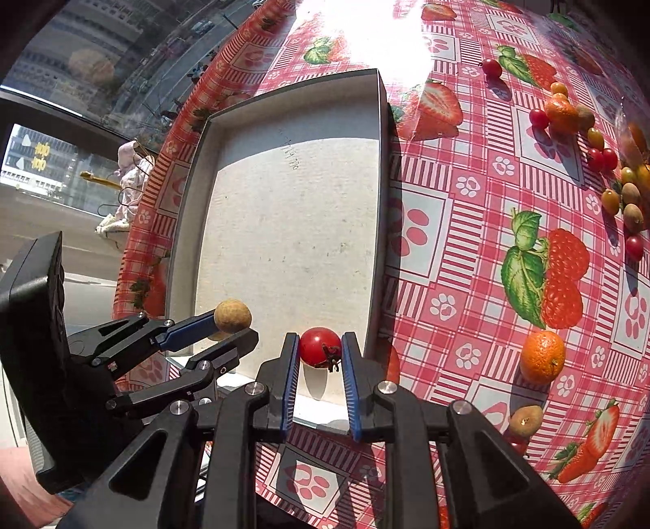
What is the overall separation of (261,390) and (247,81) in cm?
39.2

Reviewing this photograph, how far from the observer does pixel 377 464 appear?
0.529 feet

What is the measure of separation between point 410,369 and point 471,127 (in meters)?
0.21

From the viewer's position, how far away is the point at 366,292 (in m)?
0.18

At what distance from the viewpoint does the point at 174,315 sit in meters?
0.23

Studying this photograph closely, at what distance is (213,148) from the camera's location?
9.95 inches

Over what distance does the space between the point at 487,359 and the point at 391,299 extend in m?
0.09

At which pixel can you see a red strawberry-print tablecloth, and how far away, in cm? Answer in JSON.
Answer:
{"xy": [467, 252], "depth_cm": 15.6}

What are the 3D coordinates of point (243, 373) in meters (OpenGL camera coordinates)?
(-0.072, -0.091, -0.219)

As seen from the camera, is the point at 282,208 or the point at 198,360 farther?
the point at 282,208

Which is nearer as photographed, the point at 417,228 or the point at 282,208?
the point at 417,228

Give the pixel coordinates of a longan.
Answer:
[525,421]

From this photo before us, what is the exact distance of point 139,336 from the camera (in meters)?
0.14

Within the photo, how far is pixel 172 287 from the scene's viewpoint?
0.759ft

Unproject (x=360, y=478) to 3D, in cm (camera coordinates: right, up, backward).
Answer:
(3.6, -17.4, -16.4)

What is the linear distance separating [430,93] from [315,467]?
1.206 ft

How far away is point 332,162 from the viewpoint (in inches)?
7.96

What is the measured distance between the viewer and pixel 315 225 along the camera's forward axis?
0.20 m

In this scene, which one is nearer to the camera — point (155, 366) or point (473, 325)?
point (473, 325)

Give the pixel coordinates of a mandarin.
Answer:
(542, 357)

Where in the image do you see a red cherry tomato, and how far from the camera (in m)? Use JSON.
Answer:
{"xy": [320, 347], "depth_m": 0.121}
